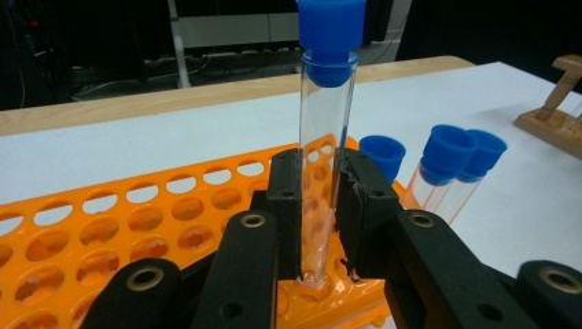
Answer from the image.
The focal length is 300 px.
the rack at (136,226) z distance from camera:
16.3 cm
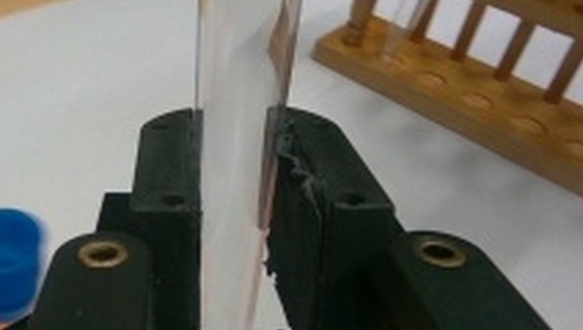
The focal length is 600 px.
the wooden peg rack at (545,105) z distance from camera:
38.9 cm
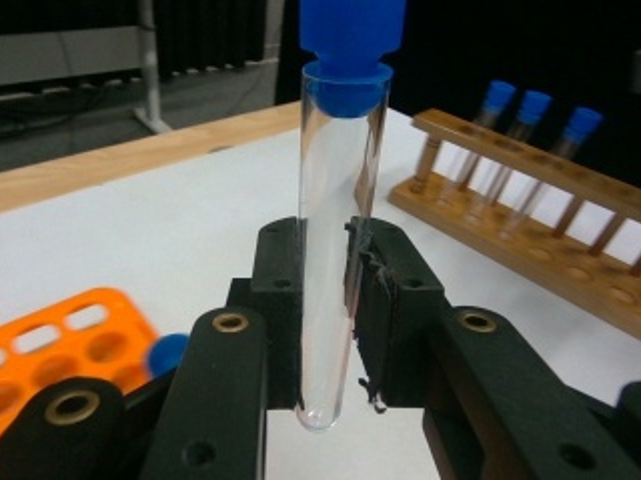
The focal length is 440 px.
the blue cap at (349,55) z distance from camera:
5.7 cm
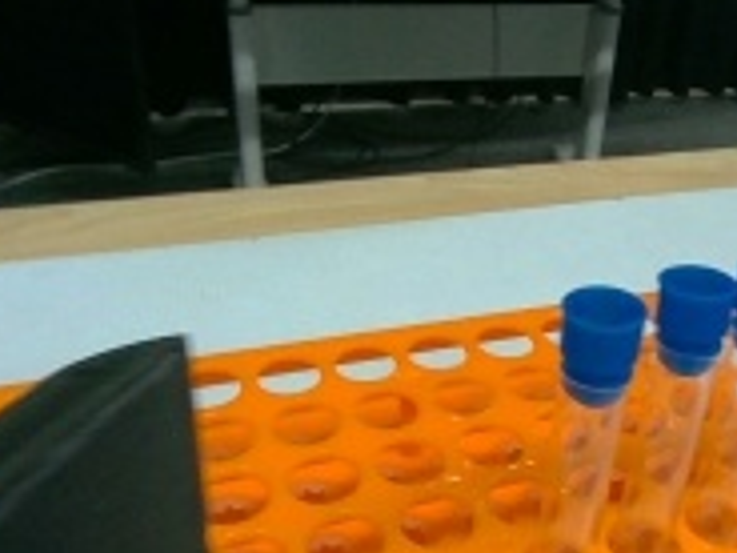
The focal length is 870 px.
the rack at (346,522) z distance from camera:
21.1 cm
